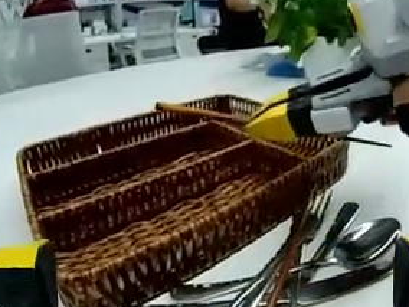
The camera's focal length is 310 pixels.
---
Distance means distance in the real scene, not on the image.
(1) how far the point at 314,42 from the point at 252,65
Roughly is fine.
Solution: Around 34 centimeters
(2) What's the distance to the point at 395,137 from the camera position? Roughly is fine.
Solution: Around 44 centimeters
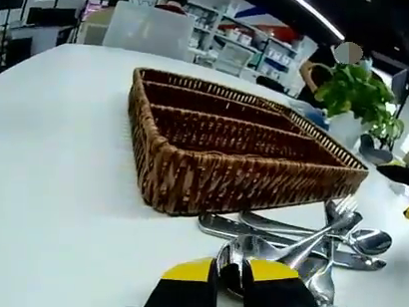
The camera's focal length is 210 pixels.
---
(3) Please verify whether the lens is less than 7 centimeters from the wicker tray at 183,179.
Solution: No
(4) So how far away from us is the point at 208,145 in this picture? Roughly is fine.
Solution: Around 24 centimeters
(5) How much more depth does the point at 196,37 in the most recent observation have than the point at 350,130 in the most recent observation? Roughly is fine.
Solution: Around 411 centimeters
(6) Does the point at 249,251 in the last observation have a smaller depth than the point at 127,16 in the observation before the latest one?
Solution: Yes
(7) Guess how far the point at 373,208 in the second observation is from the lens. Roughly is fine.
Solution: Around 28 centimeters
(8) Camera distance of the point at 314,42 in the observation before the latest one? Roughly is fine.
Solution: Around 72 centimeters
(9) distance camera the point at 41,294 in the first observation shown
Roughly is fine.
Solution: Around 8 centimeters
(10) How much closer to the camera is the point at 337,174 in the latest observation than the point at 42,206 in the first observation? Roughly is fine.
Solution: 8 centimeters
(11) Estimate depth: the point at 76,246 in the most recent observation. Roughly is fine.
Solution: Around 10 centimeters
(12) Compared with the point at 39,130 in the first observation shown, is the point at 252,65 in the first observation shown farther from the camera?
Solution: Yes
